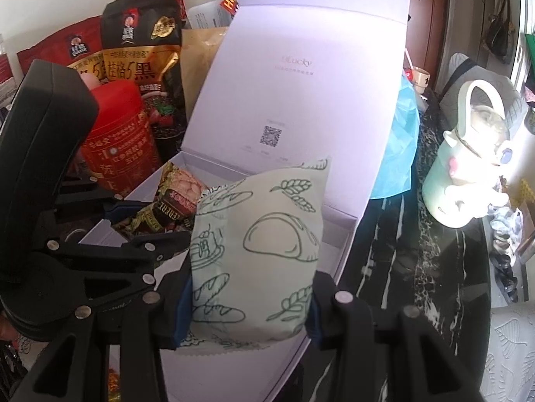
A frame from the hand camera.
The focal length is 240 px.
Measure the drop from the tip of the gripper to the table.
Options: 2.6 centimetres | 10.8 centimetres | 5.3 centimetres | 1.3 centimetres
10.8 centimetres
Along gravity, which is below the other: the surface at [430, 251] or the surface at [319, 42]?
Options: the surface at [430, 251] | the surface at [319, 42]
the surface at [430, 251]
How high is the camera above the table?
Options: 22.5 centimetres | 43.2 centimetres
22.5 centimetres
